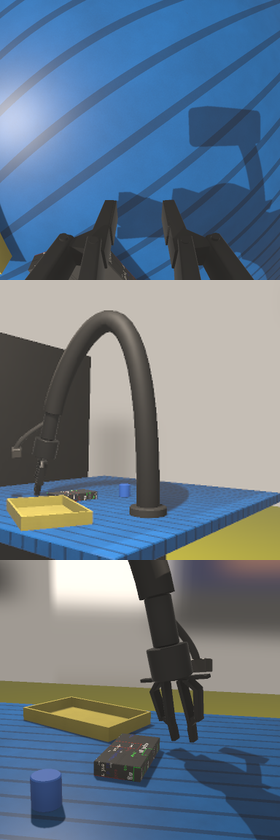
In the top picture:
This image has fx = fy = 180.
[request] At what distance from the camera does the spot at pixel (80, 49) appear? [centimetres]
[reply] Roughly 11.2 centimetres from the viewpoint.
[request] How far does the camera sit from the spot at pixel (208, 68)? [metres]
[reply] Maybe 0.132 metres.
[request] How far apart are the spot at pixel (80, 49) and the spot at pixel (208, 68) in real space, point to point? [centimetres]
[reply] Approximately 10.0 centimetres.
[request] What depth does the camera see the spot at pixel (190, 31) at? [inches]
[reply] Roughly 5.0 inches from the viewpoint.
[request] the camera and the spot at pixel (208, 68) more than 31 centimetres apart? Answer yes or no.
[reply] No.
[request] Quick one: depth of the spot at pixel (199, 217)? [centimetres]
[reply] About 14.4 centimetres from the camera.
